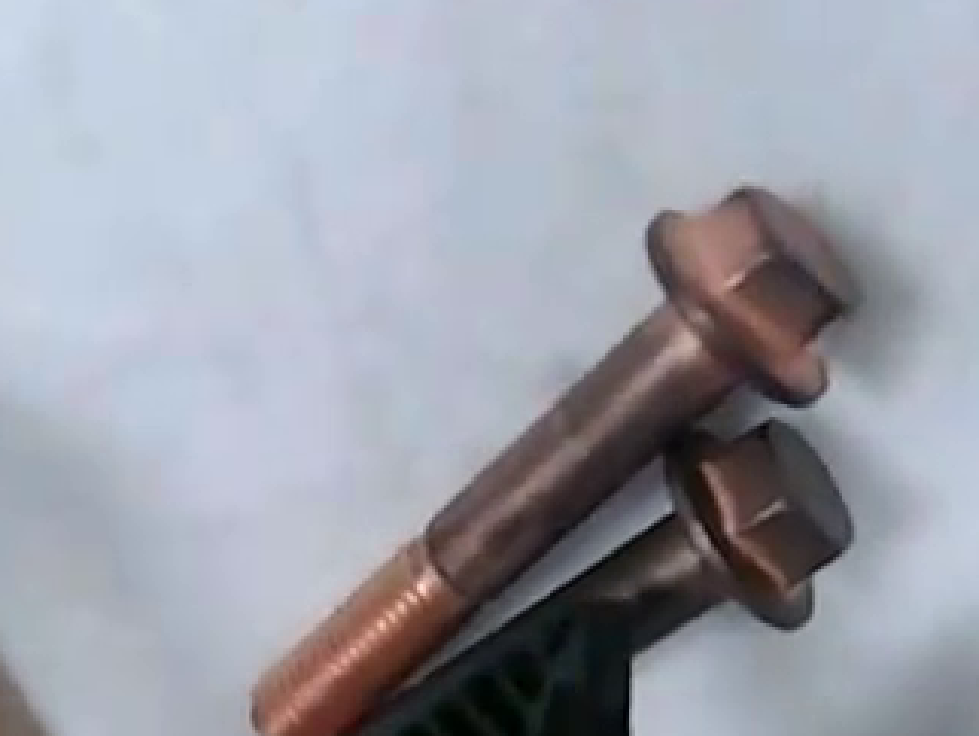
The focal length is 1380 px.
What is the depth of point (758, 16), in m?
0.114
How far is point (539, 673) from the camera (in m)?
0.121
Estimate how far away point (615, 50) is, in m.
0.115
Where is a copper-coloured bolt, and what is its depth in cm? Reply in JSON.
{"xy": [761, 521], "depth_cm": 12.0}
